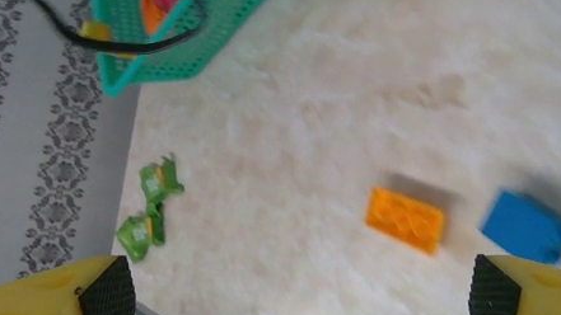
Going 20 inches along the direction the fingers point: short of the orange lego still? No.
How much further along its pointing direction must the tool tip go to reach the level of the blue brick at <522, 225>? 6.4 inches.
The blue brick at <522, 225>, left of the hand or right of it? Right.
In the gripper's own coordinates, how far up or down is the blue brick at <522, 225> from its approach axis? Down by 5.0 inches.
